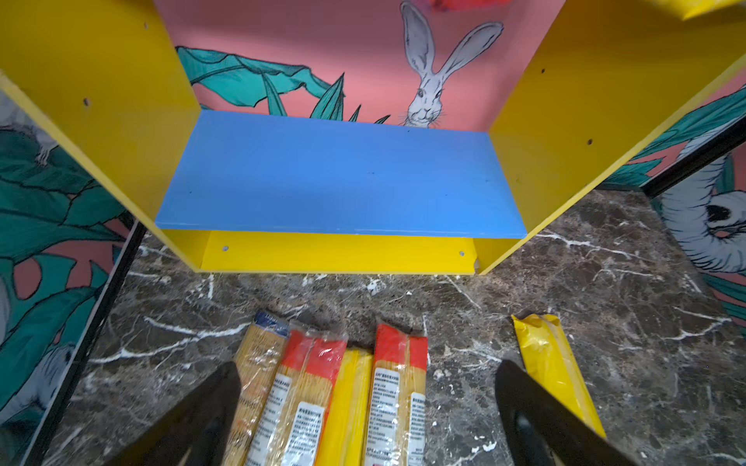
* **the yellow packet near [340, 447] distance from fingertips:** 0.298 m.
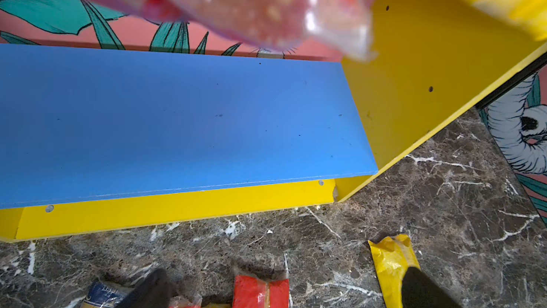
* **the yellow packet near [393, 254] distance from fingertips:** 0.402 m.
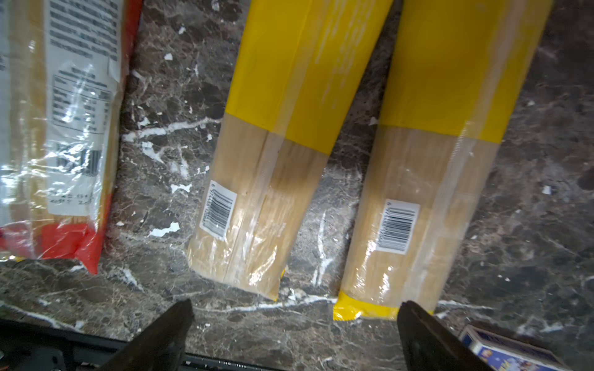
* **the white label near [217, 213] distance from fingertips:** 0.094 m.
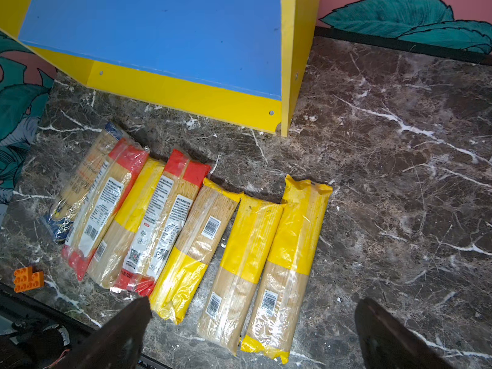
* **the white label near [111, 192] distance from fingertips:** 0.433 m.
